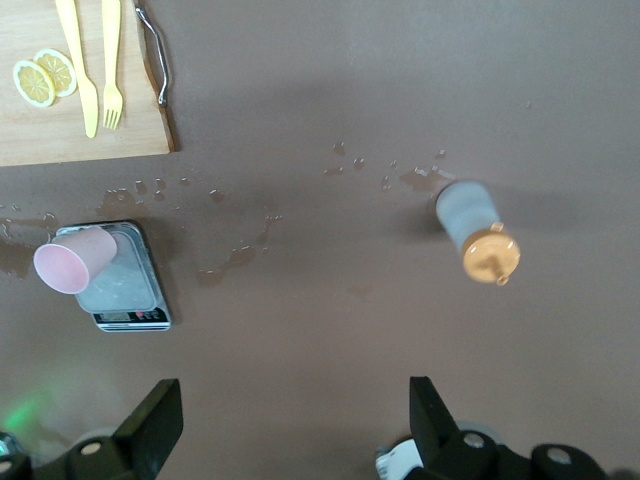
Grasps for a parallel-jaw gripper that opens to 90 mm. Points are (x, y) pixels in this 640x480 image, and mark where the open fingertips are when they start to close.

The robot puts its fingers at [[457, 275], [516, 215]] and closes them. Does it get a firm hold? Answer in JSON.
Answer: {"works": true}

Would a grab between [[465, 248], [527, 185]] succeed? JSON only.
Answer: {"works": false, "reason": "finger_hits_object"}

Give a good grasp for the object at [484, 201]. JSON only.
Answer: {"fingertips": [[450, 260], [518, 228]]}

